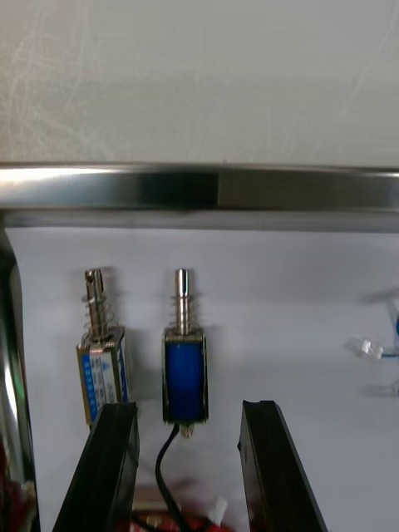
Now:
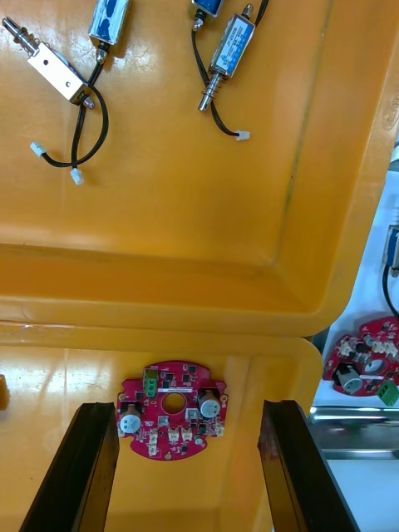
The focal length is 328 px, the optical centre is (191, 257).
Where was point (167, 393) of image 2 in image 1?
out of view
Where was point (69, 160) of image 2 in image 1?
out of view
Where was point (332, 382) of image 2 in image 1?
out of view
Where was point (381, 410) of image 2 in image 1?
out of view
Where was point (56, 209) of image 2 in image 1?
out of view
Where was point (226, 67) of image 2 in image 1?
out of view
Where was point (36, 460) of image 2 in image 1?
out of view
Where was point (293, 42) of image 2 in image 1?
out of view
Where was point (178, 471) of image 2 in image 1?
out of view
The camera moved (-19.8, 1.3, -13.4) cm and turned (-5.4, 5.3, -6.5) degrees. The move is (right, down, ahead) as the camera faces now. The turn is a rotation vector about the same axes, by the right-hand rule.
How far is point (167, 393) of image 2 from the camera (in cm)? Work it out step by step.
Match in image 1: out of view, so can't triangulate
Depth: about 26.7 cm
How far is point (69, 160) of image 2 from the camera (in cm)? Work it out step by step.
Match in image 1: out of view, so can't triangulate
Depth: about 20.6 cm
